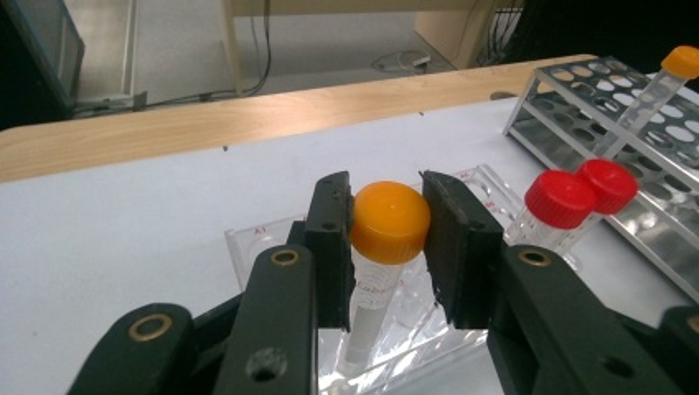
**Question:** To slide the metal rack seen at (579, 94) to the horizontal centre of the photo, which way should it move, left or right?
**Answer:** Left

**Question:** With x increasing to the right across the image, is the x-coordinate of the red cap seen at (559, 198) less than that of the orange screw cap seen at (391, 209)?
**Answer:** No

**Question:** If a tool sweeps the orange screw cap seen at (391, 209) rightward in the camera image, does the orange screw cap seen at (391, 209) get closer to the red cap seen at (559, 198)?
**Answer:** Yes

